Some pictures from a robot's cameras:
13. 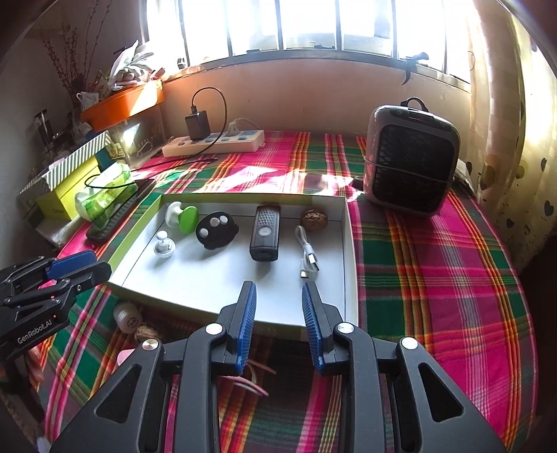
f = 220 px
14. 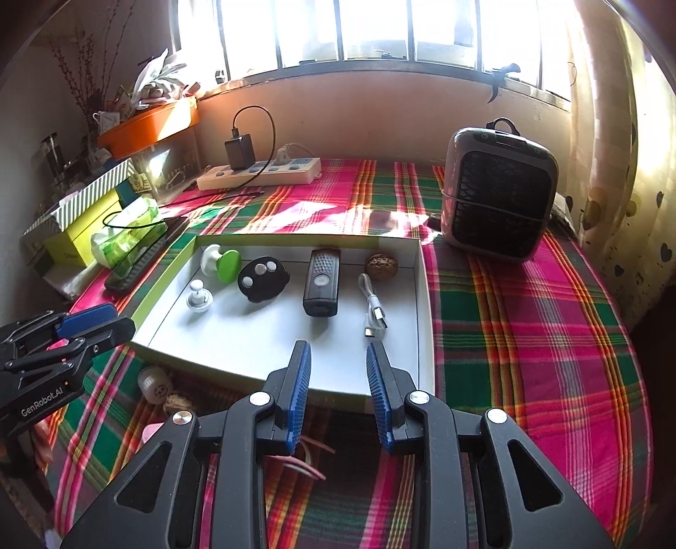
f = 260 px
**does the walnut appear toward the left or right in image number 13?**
left

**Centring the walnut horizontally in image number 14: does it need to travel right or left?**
right

